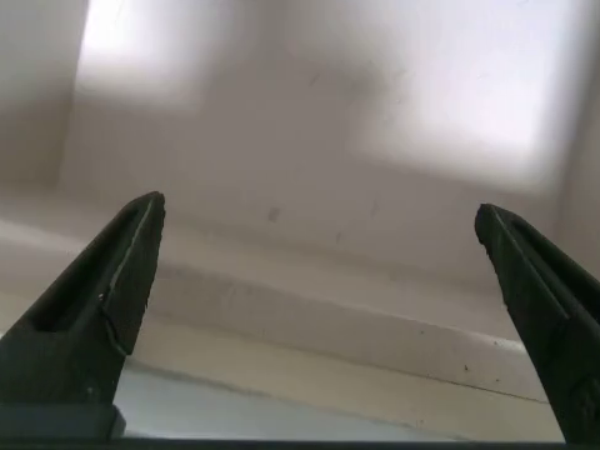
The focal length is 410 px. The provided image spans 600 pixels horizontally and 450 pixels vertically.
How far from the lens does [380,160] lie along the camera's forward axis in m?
0.256

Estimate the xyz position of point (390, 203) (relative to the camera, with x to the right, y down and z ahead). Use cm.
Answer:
(5.7, -1.4, 26.0)

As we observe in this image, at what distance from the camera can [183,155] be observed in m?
0.260

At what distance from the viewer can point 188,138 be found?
258 mm

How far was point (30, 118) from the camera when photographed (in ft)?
0.743

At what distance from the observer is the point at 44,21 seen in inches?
8.59

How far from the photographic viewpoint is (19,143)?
22.3 centimetres

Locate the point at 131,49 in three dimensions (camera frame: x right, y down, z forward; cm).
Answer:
(-10.3, -10.8, 24.8)

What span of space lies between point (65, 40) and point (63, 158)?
2.80 inches

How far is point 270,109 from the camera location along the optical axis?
253 millimetres

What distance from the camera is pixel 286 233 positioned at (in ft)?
0.875

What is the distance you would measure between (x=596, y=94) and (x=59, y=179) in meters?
0.329

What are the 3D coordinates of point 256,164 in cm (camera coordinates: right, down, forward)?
(-2.7, -3.9, 26.0)

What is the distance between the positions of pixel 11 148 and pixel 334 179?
0.602 feet

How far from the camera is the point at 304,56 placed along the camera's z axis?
24.6cm

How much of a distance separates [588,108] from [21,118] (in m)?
0.320

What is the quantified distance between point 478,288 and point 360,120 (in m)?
0.131

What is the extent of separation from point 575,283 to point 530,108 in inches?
7.21
